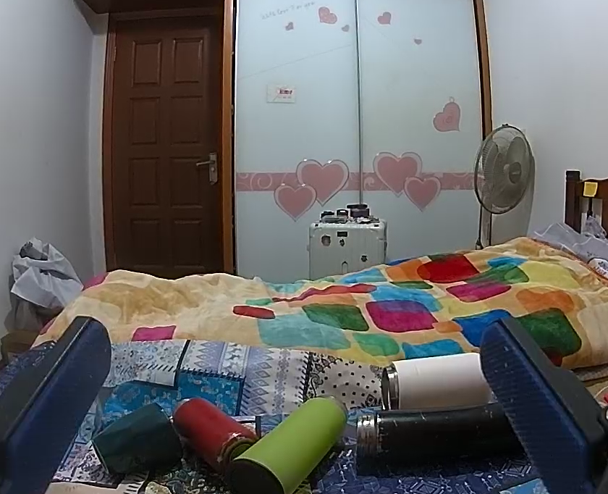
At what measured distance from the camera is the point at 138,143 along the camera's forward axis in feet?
9.283

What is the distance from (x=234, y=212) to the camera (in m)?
2.383

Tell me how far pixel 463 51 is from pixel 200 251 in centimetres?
213.2

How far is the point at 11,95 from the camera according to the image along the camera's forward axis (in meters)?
1.645

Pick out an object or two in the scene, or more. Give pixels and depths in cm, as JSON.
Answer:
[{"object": "nudged lime cup", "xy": [289, 451], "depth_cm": 40.8}]

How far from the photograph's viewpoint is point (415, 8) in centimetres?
227.4

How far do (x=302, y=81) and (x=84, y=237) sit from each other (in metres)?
1.755

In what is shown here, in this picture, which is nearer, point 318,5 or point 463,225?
point 318,5

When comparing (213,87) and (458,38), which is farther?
(213,87)

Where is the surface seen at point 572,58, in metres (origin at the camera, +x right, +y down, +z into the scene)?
(1.205, -0.795, 1.580)

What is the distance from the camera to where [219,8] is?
267.6cm

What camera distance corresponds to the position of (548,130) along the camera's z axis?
73.57 inches

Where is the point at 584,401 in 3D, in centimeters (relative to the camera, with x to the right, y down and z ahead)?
(5.6, 3.3, 7.4)

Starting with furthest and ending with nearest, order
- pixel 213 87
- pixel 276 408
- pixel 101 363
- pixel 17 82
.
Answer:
1. pixel 213 87
2. pixel 17 82
3. pixel 276 408
4. pixel 101 363

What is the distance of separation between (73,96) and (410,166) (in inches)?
82.90

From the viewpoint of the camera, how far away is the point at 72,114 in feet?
8.022

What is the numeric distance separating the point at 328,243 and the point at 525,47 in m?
1.448

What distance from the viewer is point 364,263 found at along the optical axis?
206.9cm
